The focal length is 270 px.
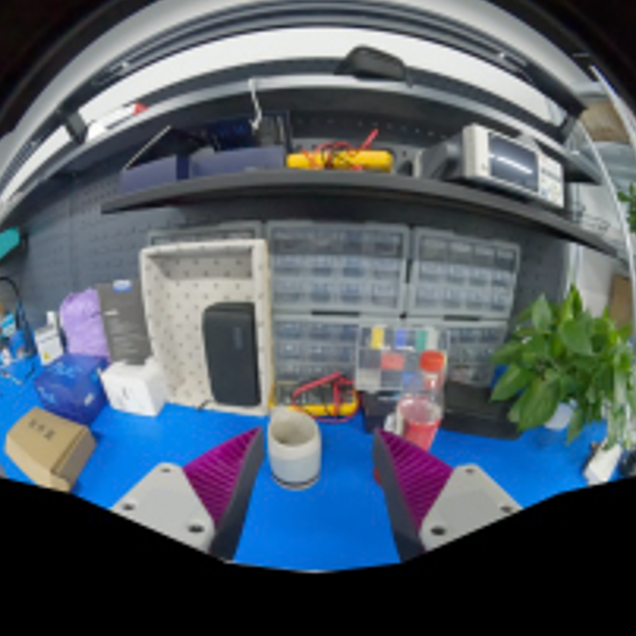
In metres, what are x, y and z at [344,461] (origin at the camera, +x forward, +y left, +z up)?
(0.430, -0.047, -0.248)

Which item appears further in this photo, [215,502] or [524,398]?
[524,398]

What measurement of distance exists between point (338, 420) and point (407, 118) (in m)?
0.74

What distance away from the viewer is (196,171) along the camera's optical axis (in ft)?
1.45

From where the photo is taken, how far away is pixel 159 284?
500mm

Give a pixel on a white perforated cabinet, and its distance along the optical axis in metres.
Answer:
(181,335), 0.572 metres

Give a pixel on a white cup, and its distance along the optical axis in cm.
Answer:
[294, 448], 33.7 cm

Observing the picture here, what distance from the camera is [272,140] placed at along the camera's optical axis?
0.50 meters

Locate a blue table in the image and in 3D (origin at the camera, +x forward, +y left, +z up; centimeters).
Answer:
(152, 445), at (41.7, 31.9, -24.4)

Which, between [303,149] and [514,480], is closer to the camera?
[514,480]

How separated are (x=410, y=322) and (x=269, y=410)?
0.35m

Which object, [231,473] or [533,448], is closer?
[231,473]

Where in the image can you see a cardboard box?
[48, 448]

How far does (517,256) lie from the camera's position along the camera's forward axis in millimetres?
494

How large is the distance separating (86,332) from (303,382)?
58.6 cm

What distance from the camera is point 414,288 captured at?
0.54 meters

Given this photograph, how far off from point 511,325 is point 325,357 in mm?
593

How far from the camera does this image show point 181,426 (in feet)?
1.59

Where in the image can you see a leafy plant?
(571,363)

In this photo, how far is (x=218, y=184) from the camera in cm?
35.3

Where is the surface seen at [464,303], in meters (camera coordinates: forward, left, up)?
(0.542, -0.320, 0.032)

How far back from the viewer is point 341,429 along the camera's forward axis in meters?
0.51

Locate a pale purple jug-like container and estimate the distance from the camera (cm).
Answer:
(83,322), 51.2 cm
